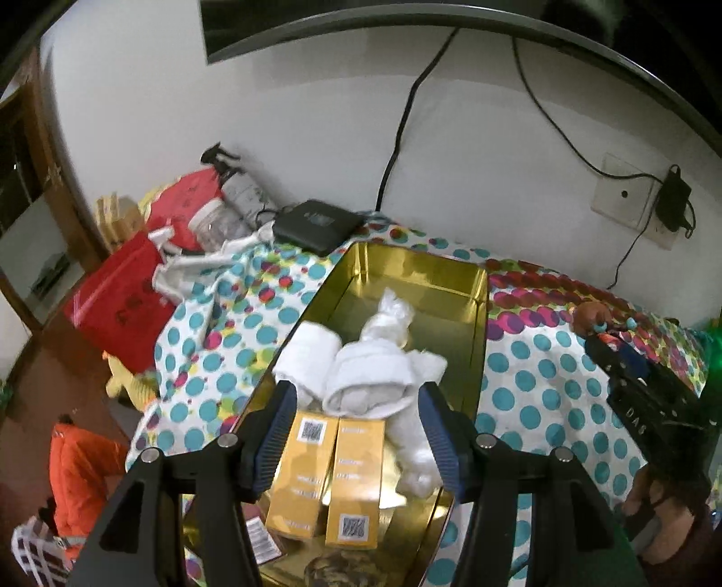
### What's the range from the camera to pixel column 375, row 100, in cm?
It's about 28.3 centimeters away.

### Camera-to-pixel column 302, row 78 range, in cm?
Around 28.4 centimeters.

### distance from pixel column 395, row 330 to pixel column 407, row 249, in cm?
Around 10.6 centimeters.

